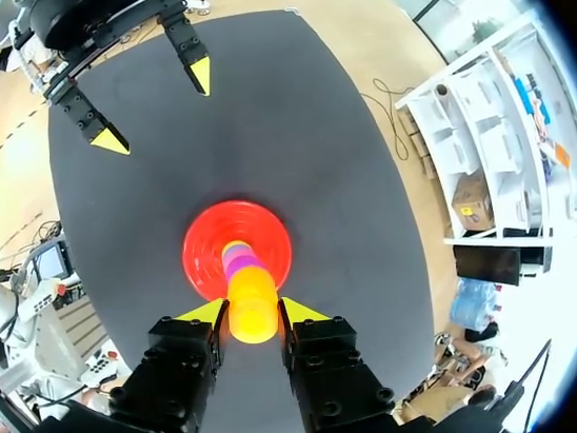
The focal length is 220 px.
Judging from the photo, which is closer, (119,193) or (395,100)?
(119,193)

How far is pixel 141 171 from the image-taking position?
304 millimetres

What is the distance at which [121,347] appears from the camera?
10.77 inches

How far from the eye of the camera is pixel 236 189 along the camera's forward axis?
0.348 m

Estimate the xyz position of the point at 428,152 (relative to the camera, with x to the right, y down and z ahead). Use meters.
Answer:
(1.035, -0.466, 1.354)

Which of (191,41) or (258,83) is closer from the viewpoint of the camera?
(191,41)

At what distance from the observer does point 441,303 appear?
4.699 feet

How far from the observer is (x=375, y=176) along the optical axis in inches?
16.66

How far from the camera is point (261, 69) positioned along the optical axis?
1.206ft

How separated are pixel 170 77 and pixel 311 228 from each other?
0.389 meters

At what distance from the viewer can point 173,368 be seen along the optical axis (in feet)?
0.181

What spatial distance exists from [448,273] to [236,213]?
1.863 meters

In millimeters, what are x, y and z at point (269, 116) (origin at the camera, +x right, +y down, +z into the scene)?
(-31, -178, 368)

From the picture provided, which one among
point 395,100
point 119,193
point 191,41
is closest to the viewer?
point 191,41

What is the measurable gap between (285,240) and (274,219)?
3.7 cm

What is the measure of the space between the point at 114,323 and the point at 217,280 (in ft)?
0.752

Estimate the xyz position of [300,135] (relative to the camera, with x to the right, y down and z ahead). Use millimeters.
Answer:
(24, -145, 383)

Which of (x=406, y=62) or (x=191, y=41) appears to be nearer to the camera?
(x=191, y=41)

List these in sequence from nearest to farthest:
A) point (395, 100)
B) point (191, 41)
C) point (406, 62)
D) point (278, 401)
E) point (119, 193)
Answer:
point (191, 41) < point (119, 193) < point (278, 401) < point (395, 100) < point (406, 62)

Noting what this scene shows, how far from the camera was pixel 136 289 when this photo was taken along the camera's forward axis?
0.293 meters

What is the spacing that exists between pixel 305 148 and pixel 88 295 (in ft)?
1.598

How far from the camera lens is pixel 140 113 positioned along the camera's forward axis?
0.302 metres

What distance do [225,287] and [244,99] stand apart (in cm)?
32.2
